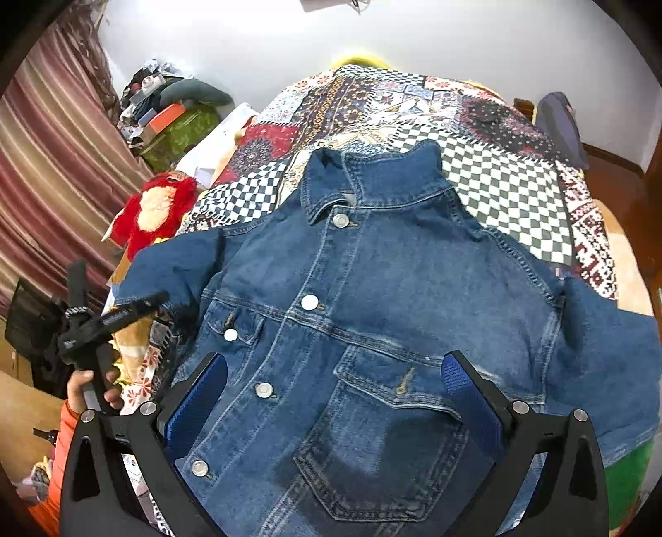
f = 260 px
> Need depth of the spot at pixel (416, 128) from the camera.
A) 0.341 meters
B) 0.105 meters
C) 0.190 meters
A) 0.341 meters
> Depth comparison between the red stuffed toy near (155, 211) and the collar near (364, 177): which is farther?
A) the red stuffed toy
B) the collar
A) the red stuffed toy
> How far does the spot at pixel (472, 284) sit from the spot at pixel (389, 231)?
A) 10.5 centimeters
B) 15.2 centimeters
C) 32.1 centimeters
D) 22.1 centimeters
A) 10.5 centimeters
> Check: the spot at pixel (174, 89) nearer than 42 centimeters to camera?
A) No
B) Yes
A) No
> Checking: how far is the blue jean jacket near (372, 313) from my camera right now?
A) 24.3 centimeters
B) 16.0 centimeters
A) 24.3 centimeters
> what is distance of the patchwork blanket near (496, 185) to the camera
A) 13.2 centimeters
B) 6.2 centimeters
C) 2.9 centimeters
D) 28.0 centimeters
D) 28.0 centimeters
